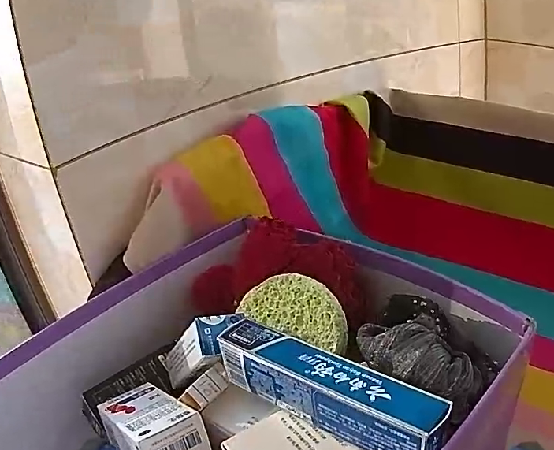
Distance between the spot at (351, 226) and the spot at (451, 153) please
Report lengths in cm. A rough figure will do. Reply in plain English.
The spot at (451, 153) lies at a distance from the spot at (351, 226) of about 15 cm.
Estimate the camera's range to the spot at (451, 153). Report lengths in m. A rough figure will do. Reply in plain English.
Seen from the camera, the spot at (451, 153) lies at a depth of 0.53 m.
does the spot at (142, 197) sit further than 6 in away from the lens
yep
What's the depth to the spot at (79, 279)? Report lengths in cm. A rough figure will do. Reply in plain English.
From the lens, the spot at (79, 279) is about 38 cm away.
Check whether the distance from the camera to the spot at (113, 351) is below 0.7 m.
yep
